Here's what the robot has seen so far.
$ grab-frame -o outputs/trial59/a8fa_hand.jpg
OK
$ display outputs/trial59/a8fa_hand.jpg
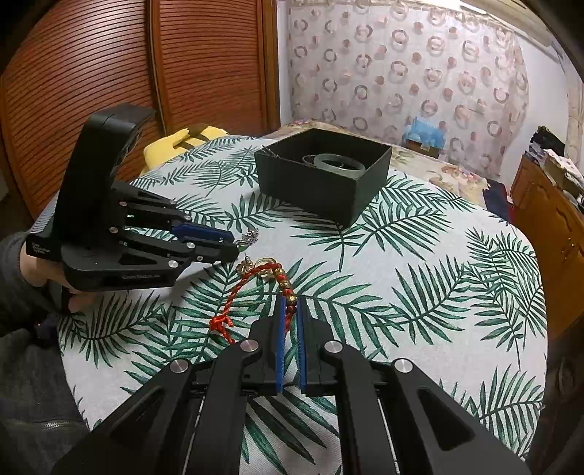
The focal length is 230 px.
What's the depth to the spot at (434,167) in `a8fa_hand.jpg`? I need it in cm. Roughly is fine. 101 centimetres.
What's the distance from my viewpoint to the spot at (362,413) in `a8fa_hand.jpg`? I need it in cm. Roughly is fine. 5 centimetres.
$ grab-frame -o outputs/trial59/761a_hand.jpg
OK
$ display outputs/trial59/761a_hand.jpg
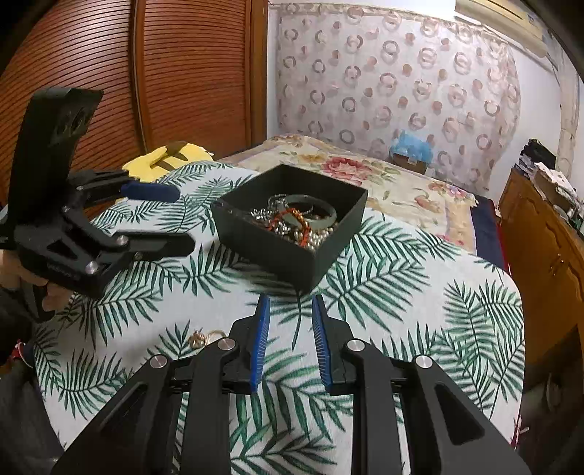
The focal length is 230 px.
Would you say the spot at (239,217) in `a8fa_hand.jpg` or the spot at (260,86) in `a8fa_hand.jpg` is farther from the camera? The spot at (260,86) in `a8fa_hand.jpg`.
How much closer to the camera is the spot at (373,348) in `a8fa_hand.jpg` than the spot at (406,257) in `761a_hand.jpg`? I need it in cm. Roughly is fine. 11 centimetres.
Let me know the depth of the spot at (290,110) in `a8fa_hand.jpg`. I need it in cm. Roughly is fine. 213 centimetres.
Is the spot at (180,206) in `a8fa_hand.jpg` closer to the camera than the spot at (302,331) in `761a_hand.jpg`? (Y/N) N.
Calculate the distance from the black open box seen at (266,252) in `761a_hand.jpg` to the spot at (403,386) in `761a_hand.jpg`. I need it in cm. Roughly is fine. 16 centimetres.
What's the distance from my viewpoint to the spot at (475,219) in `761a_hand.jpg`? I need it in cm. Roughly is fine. 84 centimetres.
